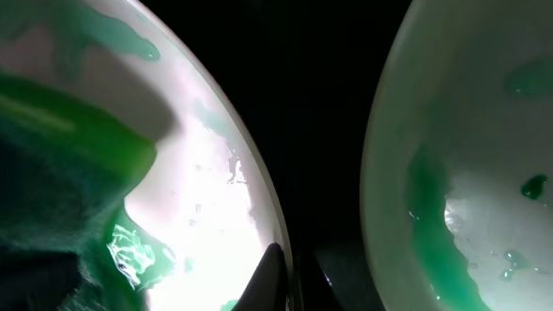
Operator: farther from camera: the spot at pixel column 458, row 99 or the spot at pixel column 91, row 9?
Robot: The spot at pixel column 91, row 9
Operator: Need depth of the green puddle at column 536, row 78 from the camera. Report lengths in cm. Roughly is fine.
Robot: About 6 cm
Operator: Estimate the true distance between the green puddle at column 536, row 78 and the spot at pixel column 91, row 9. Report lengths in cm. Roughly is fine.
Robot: About 12 cm
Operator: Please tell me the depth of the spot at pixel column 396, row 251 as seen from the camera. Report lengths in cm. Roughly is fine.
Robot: About 9 cm
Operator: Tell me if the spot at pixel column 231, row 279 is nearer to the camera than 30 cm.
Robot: Yep
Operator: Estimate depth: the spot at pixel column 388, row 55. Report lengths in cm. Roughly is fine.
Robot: About 8 cm
